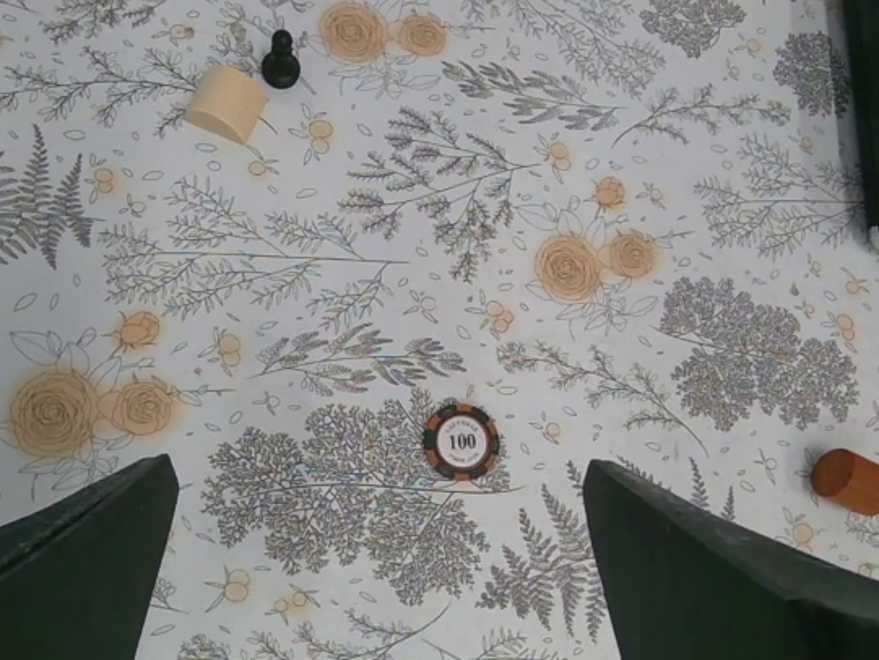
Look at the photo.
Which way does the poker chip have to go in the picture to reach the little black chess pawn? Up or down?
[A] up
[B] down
A
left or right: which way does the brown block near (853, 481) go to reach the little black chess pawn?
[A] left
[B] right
A
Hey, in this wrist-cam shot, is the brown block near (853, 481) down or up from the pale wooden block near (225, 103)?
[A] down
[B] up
A
